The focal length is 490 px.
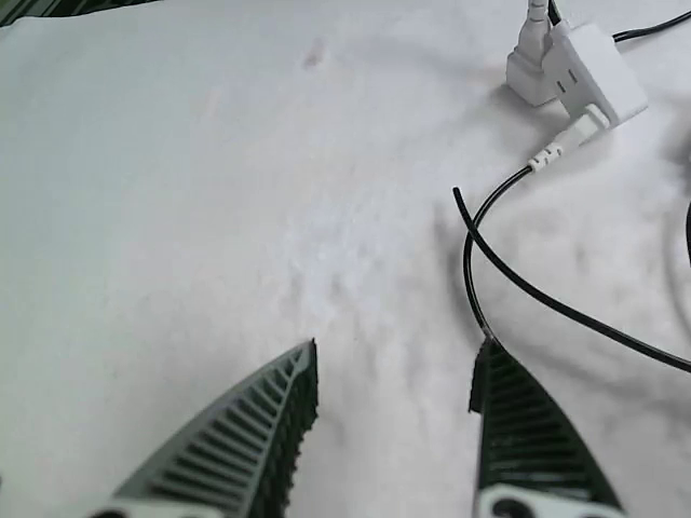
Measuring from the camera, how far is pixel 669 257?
204 mm

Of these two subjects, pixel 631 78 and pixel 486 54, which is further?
pixel 486 54

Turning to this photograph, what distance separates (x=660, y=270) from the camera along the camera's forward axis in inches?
7.96

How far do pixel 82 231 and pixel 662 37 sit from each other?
0.359m

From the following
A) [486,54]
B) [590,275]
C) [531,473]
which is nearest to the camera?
[531,473]

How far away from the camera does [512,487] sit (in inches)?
3.17

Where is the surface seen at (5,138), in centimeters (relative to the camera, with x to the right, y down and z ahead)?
(-26.5, -9.4, 37.9)

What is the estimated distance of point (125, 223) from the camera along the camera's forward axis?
0.960 feet

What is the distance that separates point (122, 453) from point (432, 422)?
5.25 inches

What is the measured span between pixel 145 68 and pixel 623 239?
0.362 m

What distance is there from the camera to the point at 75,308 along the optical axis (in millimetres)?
264

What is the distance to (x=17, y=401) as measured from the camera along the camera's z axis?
239mm

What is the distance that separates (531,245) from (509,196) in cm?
3.0

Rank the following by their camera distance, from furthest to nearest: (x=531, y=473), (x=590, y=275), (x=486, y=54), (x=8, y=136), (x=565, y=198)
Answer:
1. (x=8, y=136)
2. (x=486, y=54)
3. (x=565, y=198)
4. (x=590, y=275)
5. (x=531, y=473)

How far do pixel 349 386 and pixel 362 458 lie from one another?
2.9cm

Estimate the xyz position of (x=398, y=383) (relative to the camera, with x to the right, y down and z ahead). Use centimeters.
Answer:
(2.2, 5.1, 20.0)

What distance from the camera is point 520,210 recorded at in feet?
0.767

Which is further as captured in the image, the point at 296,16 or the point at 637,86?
the point at 296,16

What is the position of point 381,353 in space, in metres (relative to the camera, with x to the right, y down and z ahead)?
(0.015, 0.041, 0.210)

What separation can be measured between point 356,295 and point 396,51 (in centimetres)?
18.7

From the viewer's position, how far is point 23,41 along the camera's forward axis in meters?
0.476

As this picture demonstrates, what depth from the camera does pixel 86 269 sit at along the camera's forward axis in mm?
279
